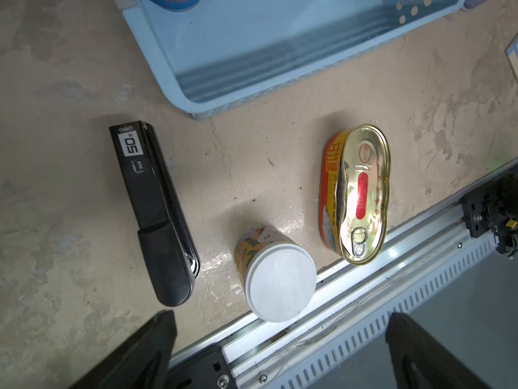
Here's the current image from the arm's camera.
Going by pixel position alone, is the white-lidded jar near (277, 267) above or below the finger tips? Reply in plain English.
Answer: The white-lidded jar near (277, 267) appears above the finger tips in the frame.
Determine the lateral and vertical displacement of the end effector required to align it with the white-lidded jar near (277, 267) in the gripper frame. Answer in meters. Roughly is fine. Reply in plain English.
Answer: The in-plane displacement from the gripper axis to the white-lidded jar near (277, 267) amounts to 0.01m to the left and 0.05m down.
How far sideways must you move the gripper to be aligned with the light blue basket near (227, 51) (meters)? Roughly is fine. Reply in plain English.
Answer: The left/right displacement of the light blue basket near (227, 51) relative to the tool tip is 0.06m to the left.
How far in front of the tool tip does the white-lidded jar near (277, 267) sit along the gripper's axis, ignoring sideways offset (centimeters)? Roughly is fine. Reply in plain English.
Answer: The forward offset of the white-lidded jar near (277, 267) from the gripper's fingertips along the approach axis is 8cm.
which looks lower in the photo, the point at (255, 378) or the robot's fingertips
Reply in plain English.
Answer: The point at (255, 378) is lower in the photo.
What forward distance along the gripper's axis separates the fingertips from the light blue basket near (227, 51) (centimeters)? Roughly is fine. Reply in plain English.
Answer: The light blue basket near (227, 51) lies ahead of the gripper tips, along the gripper axis, by 20cm.
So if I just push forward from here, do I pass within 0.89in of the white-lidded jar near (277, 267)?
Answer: No.
